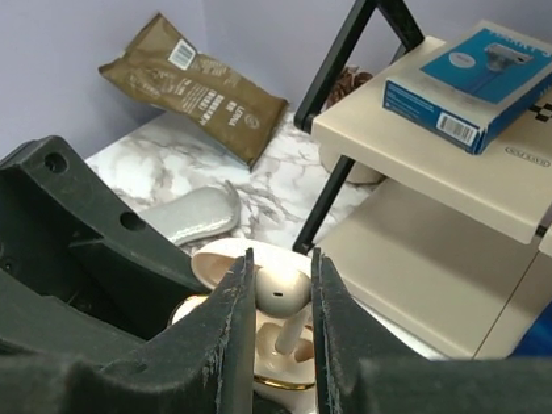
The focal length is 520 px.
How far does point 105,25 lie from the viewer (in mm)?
802

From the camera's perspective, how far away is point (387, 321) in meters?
0.61

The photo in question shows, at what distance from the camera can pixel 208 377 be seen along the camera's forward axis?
0.07m

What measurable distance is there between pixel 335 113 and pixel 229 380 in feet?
1.47

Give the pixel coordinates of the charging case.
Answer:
(277,360)

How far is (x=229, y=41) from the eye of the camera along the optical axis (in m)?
0.95

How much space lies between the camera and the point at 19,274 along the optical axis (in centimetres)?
17.4

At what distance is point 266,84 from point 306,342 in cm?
83.2

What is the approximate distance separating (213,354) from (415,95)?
1.482ft

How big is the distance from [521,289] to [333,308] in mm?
585

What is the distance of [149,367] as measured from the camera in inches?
3.03

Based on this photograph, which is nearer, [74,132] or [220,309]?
[220,309]

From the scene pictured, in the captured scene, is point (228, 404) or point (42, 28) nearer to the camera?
point (228, 404)

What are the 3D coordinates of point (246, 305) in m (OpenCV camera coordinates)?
(-0.006, 0.022, 0.115)

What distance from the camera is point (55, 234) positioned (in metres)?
0.18

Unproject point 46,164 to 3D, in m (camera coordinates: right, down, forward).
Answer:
(-0.080, -0.015, 0.185)

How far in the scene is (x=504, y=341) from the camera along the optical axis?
559 millimetres

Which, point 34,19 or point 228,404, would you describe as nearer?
point 228,404
